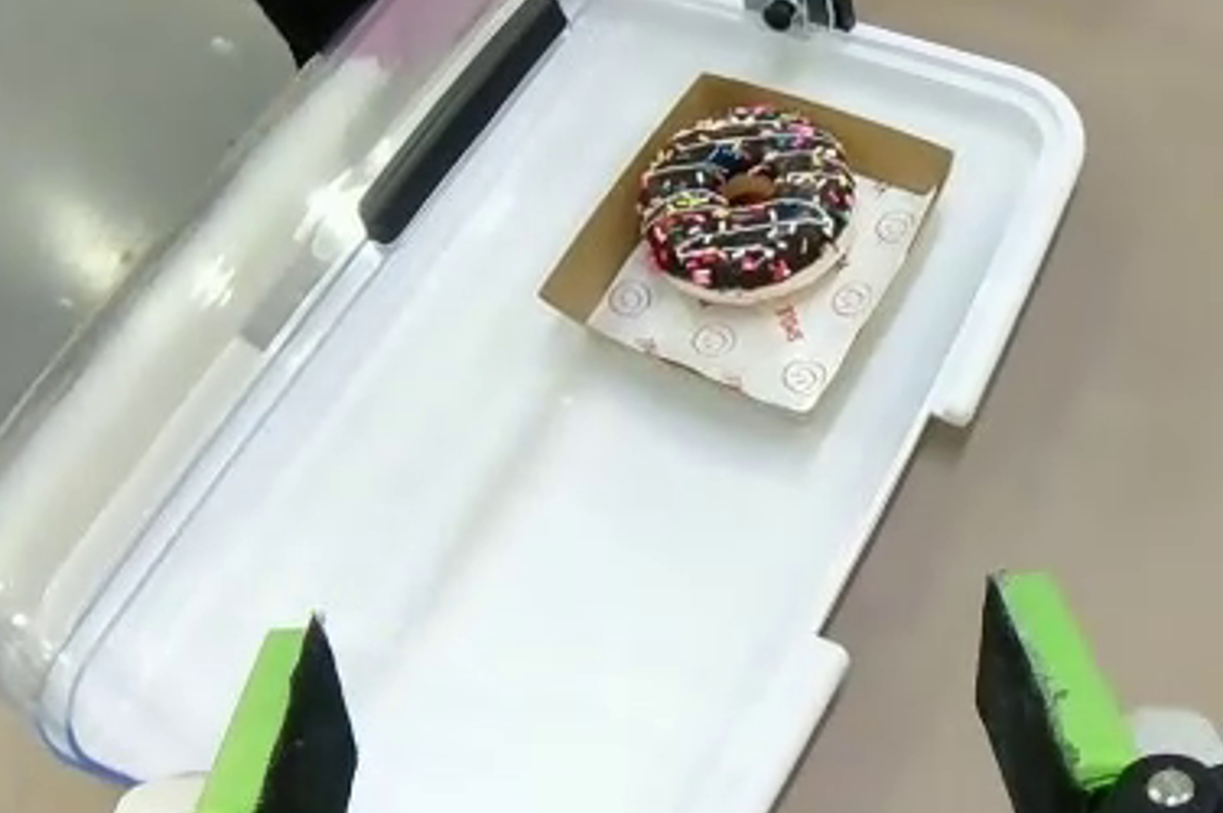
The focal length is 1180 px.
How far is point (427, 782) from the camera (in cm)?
40.4
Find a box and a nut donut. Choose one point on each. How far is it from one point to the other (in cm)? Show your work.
Box: pixel (775, 349), depth ≈ 47.6 cm
Nut donut: pixel (746, 193), depth ≈ 49.7 cm
Difference in the image plane ≈ 6.6 cm
Depth difference = 49.7 − 47.6 = 2.1 cm
Total distance = √(difference in the image plane² + depth difference²) = √(6.6² + 2.1²) = 6.9 cm
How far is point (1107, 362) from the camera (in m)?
0.461
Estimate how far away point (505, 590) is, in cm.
44.6
